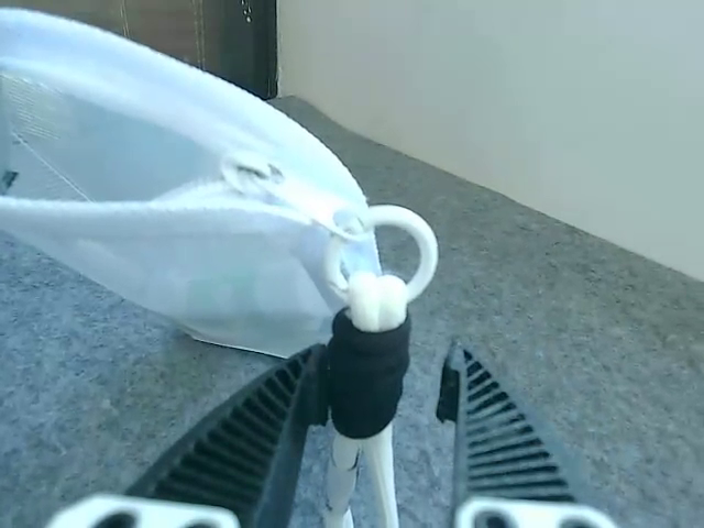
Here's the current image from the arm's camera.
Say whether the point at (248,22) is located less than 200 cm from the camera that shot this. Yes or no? yes
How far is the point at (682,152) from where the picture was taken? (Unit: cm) Looks like 36.9 cm.
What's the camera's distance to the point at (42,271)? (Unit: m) I'd estimate 0.332 m.
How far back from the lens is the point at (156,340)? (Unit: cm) Close to 28.8 cm.
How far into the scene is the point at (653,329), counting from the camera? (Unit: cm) Looks like 33.8 cm.
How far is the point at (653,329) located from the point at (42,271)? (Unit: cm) About 41.3 cm.
